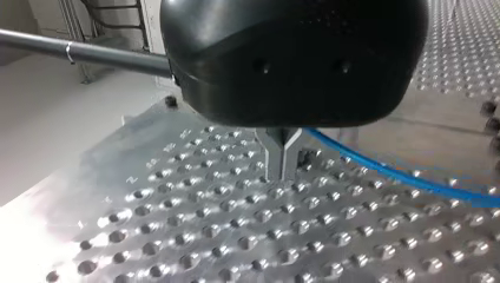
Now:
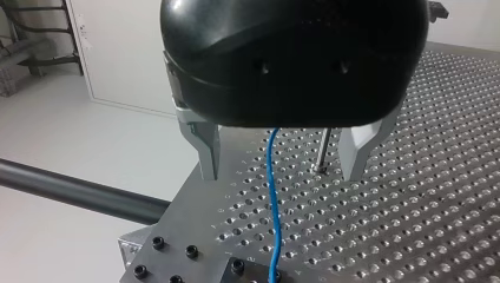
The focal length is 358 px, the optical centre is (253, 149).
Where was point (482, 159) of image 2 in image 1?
out of view
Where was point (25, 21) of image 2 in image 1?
[103, 19]
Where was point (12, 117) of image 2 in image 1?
[90, 100]
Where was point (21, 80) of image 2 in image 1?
[99, 70]
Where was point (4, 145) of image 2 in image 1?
[82, 121]
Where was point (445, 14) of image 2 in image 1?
out of view
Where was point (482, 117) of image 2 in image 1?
out of view
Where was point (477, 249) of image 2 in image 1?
out of view
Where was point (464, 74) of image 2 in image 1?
out of view
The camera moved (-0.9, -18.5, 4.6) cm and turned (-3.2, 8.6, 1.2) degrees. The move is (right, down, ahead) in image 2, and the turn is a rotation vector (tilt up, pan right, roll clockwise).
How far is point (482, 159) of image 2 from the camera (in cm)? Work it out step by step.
In image 1: out of view, so can't triangulate
Estimated depth ≈ 44.2 cm
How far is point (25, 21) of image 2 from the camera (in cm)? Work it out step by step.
In image 1: (103, 19)
Lens distortion: small
With the camera's turn undone = (103, 19) rotated by (3.2, -8.6, -1.2) degrees = (27, -12)
Parallax in y = -12 − 21 = -33 px
Pixels from centre = -12 − 149 = -161 px
Depth = (focal length × move down − pixels from centre × move ahead) ÷ parallax = (358 × (-18.5) − (-161) × 4.6) ÷ (-33) = (-6623 − (-740.6)) ÷ (-33) = -5882.4 ÷ (-33) = 178.3 cm
